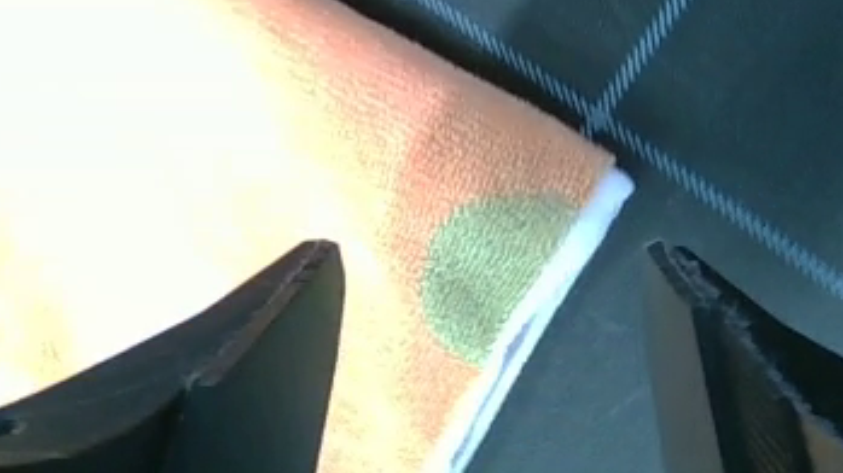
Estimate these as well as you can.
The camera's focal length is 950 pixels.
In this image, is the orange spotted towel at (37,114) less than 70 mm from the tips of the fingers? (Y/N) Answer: N
